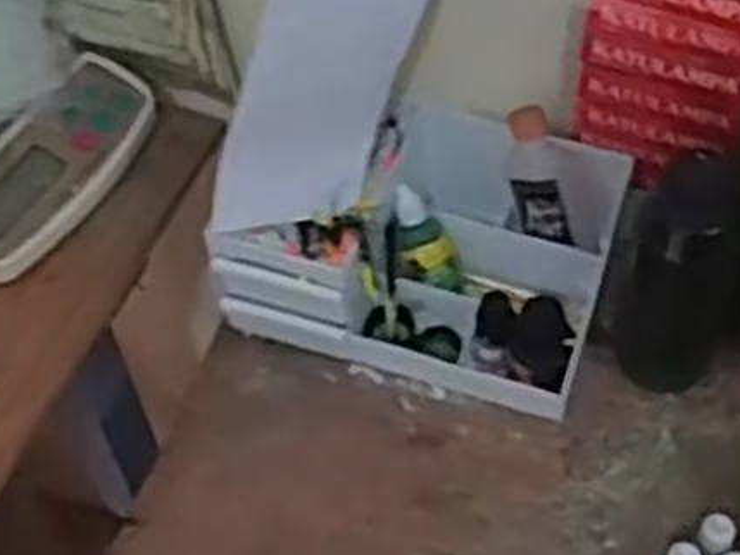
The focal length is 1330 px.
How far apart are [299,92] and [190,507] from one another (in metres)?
0.258

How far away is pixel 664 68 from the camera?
0.729 metres

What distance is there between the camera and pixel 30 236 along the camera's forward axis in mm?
808

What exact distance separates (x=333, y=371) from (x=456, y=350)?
7.9 centimetres

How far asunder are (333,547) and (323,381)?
0.364 feet

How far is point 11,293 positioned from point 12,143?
90mm

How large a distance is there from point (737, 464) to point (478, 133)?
0.895 ft

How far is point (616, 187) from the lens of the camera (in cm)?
83.3

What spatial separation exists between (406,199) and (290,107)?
142mm

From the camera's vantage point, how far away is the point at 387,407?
0.854 metres

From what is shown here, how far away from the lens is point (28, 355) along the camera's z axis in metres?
0.788

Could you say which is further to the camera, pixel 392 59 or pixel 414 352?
pixel 414 352

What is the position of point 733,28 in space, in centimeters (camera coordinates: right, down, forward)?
(19.2, -13.1, 68.0)

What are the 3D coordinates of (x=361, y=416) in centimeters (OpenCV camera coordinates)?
(-0.4, 8.6, 85.1)

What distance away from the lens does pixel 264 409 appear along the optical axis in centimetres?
84.0

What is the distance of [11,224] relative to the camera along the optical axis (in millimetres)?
809

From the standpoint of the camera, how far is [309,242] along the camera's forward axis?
2.703 ft

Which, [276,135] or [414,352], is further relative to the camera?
[414,352]

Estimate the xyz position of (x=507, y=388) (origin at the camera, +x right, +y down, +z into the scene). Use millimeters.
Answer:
(86, 69, 838)

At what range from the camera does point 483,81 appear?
83.4 cm
